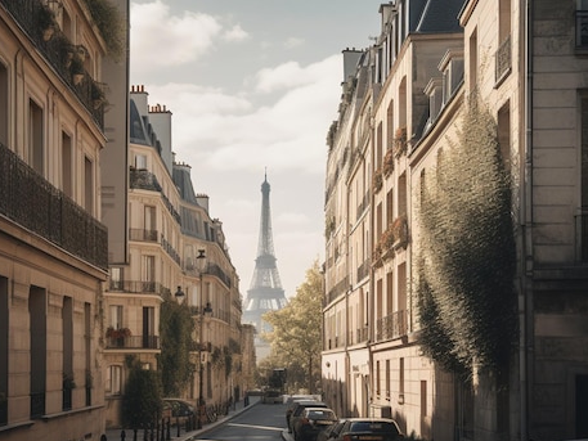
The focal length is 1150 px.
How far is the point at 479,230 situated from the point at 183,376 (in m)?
48.3

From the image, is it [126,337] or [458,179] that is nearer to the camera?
[458,179]

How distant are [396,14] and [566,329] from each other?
20.5 m

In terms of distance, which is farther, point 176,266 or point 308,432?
point 176,266

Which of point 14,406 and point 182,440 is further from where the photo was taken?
point 182,440

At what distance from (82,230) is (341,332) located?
32.5m

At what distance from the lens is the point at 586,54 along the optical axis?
62.3ft

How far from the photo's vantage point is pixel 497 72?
21.3 metres

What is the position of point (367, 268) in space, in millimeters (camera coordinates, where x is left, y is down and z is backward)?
(-2859, 1857, -45076)

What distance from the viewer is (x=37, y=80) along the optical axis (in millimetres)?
23890

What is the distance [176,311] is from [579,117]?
161 ft

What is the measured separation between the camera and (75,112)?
28000 mm

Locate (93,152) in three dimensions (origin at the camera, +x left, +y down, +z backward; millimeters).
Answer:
(5498, -1868, -31492)

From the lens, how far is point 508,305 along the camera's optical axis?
20.0 m

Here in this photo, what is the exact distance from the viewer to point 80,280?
1127 inches

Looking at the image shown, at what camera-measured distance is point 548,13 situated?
19178mm

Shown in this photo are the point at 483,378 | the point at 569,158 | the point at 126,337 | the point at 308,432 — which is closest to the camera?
the point at 569,158

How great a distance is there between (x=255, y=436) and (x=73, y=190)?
21371 mm

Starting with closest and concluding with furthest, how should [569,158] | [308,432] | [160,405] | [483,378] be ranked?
[569,158], [483,378], [308,432], [160,405]

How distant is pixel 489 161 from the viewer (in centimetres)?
2085

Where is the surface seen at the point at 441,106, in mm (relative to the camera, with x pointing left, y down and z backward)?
(-3781, -2928, -29621)

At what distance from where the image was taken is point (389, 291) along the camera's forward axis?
3849 centimetres

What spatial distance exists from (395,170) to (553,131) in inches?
678
